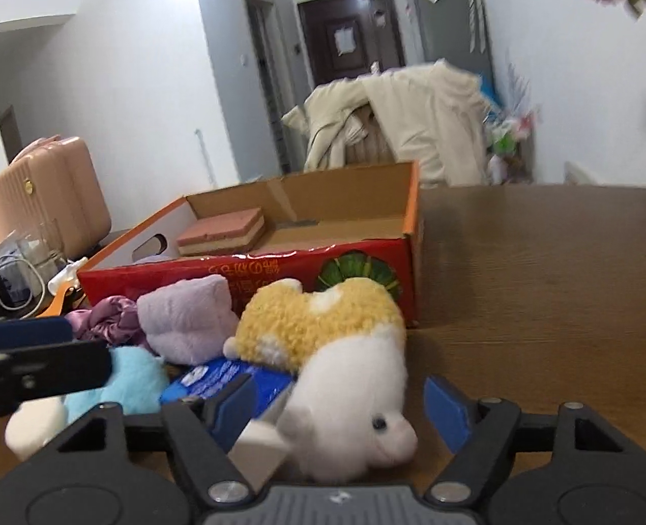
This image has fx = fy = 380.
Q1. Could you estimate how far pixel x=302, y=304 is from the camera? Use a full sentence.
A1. Measured from the camera, pixel x=302, y=304 is 8.7in away.

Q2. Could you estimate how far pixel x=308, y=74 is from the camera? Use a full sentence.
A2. Measured from the camera, pixel x=308, y=74 is 169.9in away.

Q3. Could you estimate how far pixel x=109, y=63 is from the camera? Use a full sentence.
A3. Measured from the camera, pixel x=109, y=63 is 101.5in away.

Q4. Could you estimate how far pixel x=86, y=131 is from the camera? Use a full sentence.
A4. Measured from the camera, pixel x=86, y=131 is 116.5in away.

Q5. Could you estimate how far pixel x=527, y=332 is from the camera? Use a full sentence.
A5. Measured from the camera, pixel x=527, y=332 is 9.0in away.

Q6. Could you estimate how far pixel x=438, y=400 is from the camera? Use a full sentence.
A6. Measured from the camera, pixel x=438, y=400 is 4.6in away.

